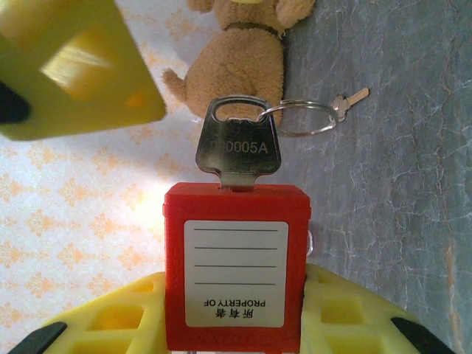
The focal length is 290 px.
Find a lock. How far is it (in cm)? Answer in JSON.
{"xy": [237, 232], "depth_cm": 7.4}
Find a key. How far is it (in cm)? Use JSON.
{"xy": [238, 150], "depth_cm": 8.2}
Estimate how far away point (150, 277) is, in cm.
8.2
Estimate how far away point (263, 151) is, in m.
0.081
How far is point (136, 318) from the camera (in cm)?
6.9
